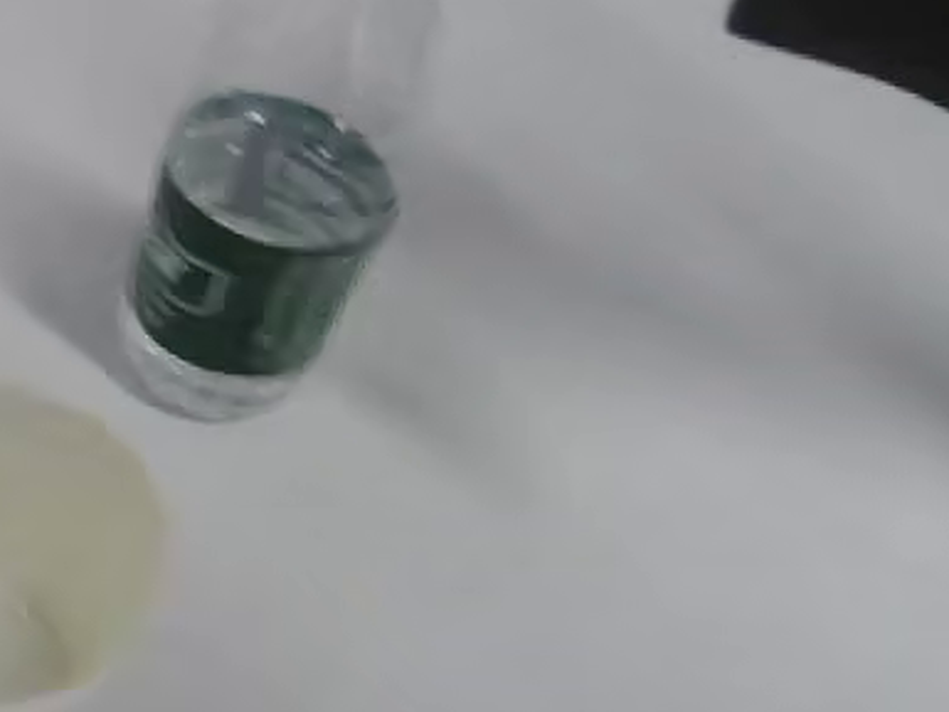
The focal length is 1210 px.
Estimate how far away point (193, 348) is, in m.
0.32
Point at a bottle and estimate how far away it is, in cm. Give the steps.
Pixel: (274, 213)
Endpoints: (164, 158), (392, 222)
Size in the image = √((392 - 164)² + (222 - 158)²) = 237 px
Real size ≈ 6.1 cm
Distance = focal length × real size / size in the image = 1210 × 6.1 / 237 = 31.1 cm
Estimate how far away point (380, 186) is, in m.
0.32
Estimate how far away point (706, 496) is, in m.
0.41
